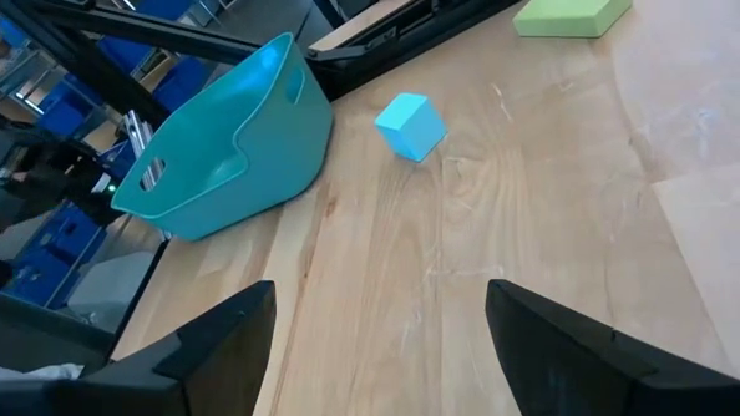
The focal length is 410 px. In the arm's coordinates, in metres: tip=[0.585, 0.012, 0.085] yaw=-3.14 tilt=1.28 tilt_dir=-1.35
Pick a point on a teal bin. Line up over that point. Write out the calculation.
Teal bin: pixel (248, 151)
Spot straight below the gripper: (495, 403)
Error right in the picture ~ -0.101 m
Error up in the picture ~ 0.178 m
Picture right, in the arm's axes = (cos(yaw), sin(yaw)) = (cos(-3.14), sin(-3.14)) = (-1.000, -0.002)
Picture up, in the arm's axes = (-sin(yaw), cos(yaw)) = (0.002, -1.000)
Move = error right * picture right + error up * picture up = -0.101 * (-1.000, -0.002) + 0.178 * (0.002, -1.000) = (0.101, -0.178) m
Target = tip + move = (0.585, 0.012) + (0.101, -0.178) = (0.686, -0.166) m
Distance to move = sqrt(0.101**2 + (-0.178)**2) = 0.205 m
Lined up to begin with (within 0.02 m)? 0.205 >= 0.02, so no
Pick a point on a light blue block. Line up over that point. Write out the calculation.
Light blue block: pixel (409, 122)
Spot straight below the gripper: (495, 403)
Error right in the picture ~ 0.005 m, ignoring height (the point only appears left of the landing spot because of the viewpoint)
Error up in the picture ~ 0.159 m
Picture right, in the arm's axes = (cos(yaw), sin(yaw)) = (cos(-3.14), sin(-3.14)) = (-1.000, -0.002)
Picture up, in the arm's axes = (-sin(yaw), cos(yaw)) = (0.002, -1.000)
Move = error right * picture right + error up * picture up = 0.005 * (-1.000, -0.002) + 0.159 * (0.002, -1.000) = (-0.005, -0.159) m
Target = tip + move = (0.585, 0.012) + (-0.005, -0.159) = (0.580, -0.147) m
Distance to move = sqrt((-0.005)**2 + (-0.159)**2) = 0.159 m
Lined up to begin with (within 0.02 m)? 0.159 >= 0.02, so no
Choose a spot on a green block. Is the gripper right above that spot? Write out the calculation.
Green block: pixel (588, 25)
Spot straight below the gripper: (495, 403)
Error right in the picture ~ 0.117 m
Error up in the picture ~ 0.184 m
Picture right, in the arm's axes = (cos(yaw), sin(yaw)) = (cos(-3.14), sin(-3.14)) = (-1.000, -0.002)
Picture up, in the arm's axes = (-sin(yaw), cos(yaw)) = (0.002, -1.000)
Move = error right * picture right + error up * picture up = 0.117 * (-1.000, -0.002) + 0.184 * (0.002, -1.000) = (-0.117, -0.184) m
Target = tip + move = (0.585, 0.012) + (-0.117, -0.184) = (0.468, -0.172) m
Distance to move = sqrt((-0.117)**2 + (-0.184)**2) = 0.218 m
Lined up (within 0.02 m)? 0.218 >= 0.02, so no
